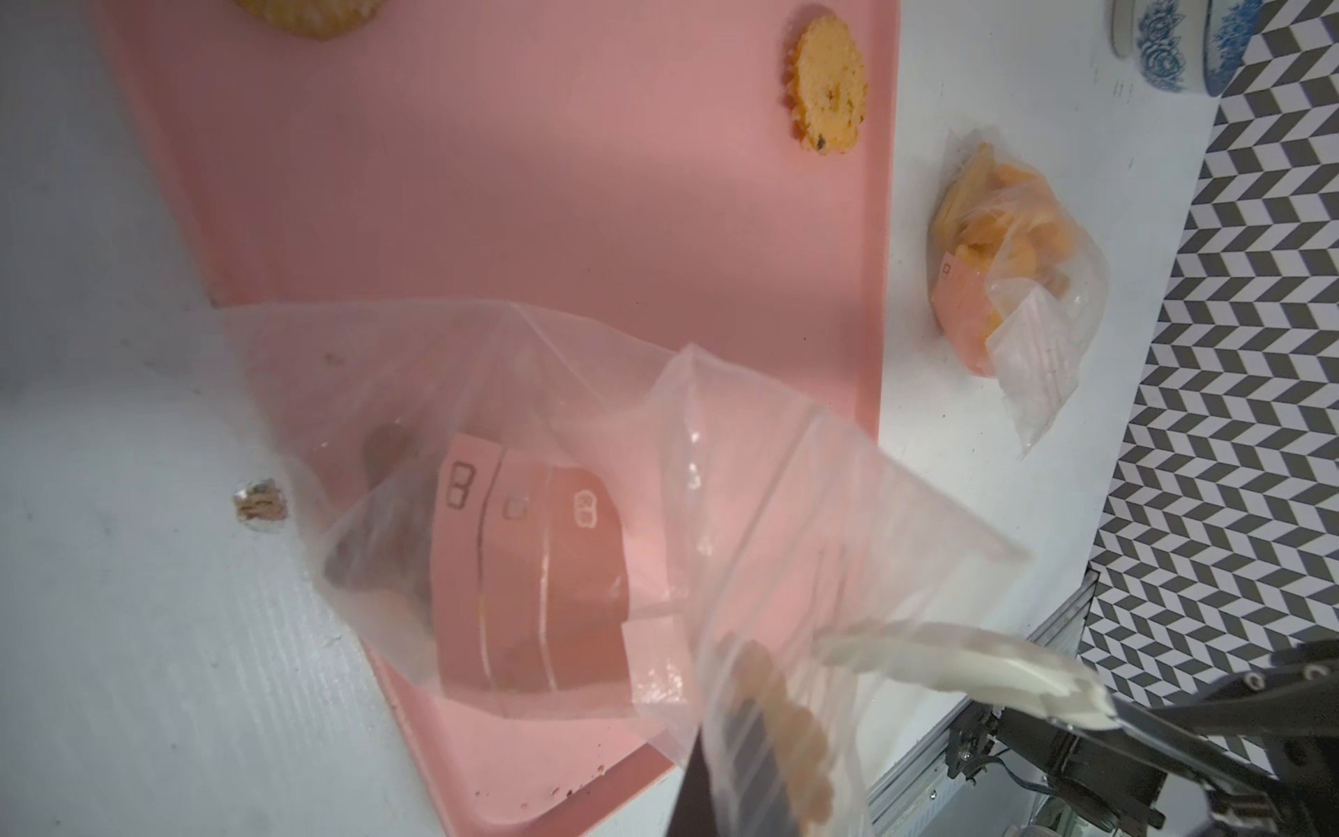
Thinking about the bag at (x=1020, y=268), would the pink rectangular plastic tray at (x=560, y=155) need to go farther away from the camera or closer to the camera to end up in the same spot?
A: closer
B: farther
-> B
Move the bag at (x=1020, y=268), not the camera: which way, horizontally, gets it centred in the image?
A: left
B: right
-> A
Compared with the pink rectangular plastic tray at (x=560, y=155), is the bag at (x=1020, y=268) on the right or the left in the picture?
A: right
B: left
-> A
